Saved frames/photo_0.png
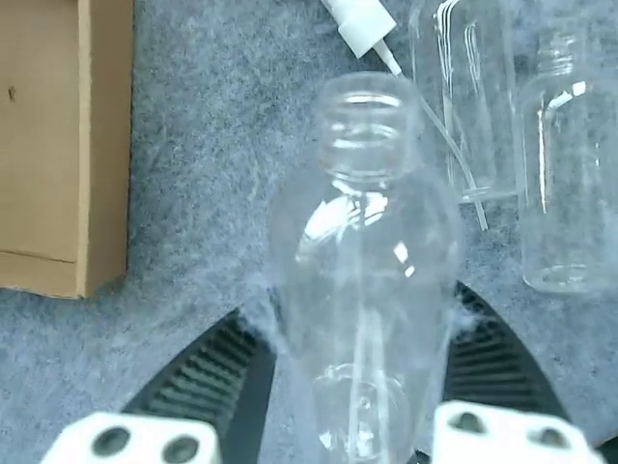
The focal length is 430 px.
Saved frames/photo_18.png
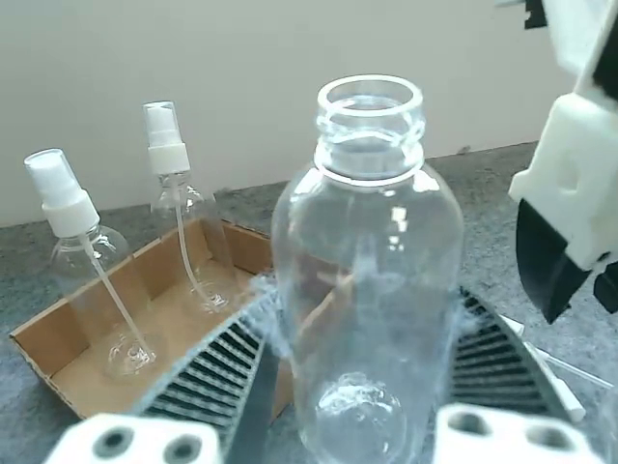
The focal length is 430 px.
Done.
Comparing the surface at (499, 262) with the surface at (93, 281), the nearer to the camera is the surface at (93, 281).
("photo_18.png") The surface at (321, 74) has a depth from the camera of 42 cm.
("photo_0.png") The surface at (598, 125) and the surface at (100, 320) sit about 29 cm from each other.
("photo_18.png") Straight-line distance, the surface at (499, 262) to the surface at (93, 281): 27 cm.
